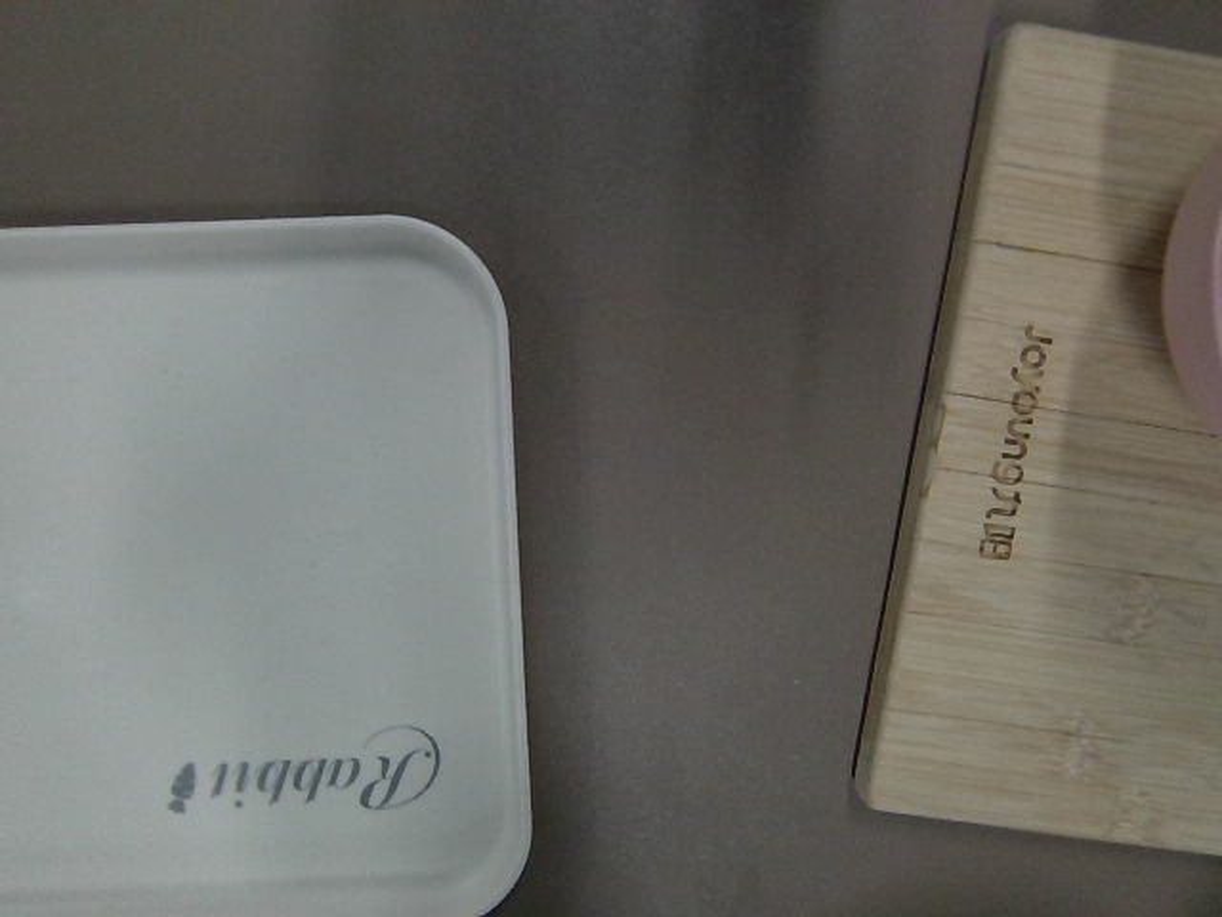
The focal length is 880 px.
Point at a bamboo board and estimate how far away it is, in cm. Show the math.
Location: (1070, 440)
Opposite edges: (1035, 832), (1143, 46)
Apparent size = sqrt((1143 - 1035)^2 + (832 - 46)^2) = 793 px
Actual size ≈ 23.4 cm
Distance from the camera = focal length * actual size / apparent size = 880 * 23.4 / 793 = 26.0 cm
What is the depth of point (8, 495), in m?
0.274
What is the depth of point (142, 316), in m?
0.267
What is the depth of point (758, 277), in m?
0.265
